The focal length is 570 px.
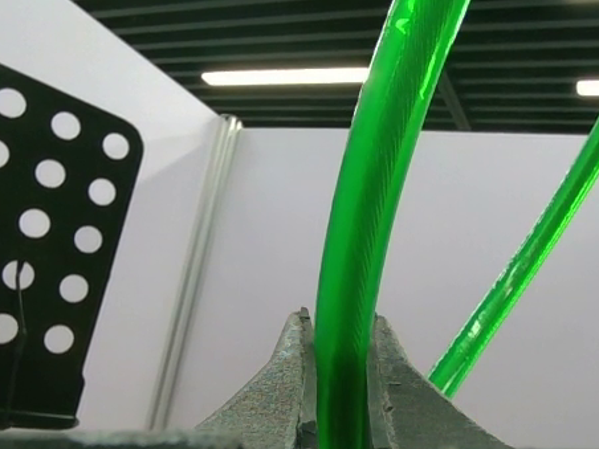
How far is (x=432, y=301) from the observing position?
2.897ft

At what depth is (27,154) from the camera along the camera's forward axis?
0.477 meters

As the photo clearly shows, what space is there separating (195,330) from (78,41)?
1.682 ft

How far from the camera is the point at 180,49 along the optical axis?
3290 millimetres

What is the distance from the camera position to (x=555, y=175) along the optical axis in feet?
2.779

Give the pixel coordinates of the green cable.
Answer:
(351, 333)

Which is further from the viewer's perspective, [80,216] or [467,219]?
[467,219]

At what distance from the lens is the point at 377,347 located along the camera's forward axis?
11.8 cm

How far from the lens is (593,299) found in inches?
30.24

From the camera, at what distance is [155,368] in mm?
1027

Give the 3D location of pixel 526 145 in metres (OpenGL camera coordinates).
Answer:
(0.358, 0.125, -0.882)

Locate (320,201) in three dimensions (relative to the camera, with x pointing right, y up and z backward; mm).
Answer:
(39, 39, -1030)

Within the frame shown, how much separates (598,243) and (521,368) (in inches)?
8.36

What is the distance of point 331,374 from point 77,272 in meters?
0.429

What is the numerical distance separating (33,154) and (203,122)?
641 millimetres

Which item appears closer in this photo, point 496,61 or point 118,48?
point 118,48

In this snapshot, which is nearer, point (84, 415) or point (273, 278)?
point (84, 415)

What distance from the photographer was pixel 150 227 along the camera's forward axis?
0.997 m
